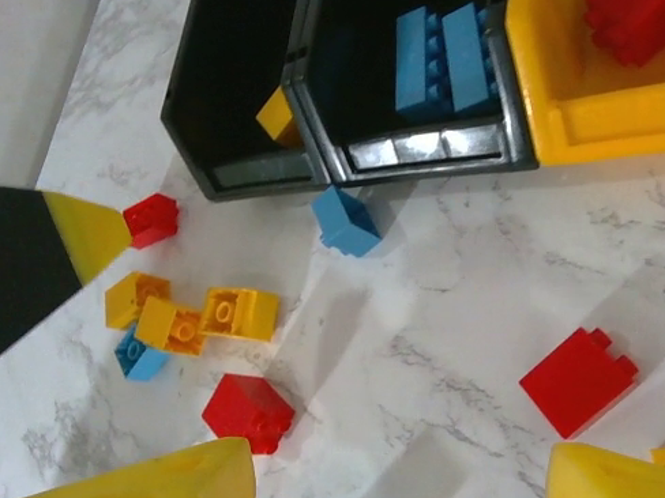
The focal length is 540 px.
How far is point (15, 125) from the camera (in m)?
0.664
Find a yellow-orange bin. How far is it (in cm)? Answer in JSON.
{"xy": [596, 108], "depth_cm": 22.3}
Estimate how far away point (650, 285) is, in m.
0.237
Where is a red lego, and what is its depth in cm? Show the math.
Pixel: (578, 383)
Endpoints: (543, 412), (609, 355)
Size in pixels = √((609 − 543)² + (412 − 355)²) = 87 px
Actual size ≈ 3.7 cm
Depth = focal length × actual size ÷ size in pixels = 540 × 3.7 ÷ 87 = 23.0 cm
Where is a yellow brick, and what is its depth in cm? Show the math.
Pixel: (127, 297)
Endpoints: (105, 317), (159, 278)
Size in pixels = √((159 − 105)² + (317 − 278)²) = 67 px
Actual size ≈ 4.9 cm
Depth = focal length × actual size ÷ size in pixels = 540 × 4.9 ÷ 67 = 39.5 cm
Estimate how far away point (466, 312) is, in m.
0.282
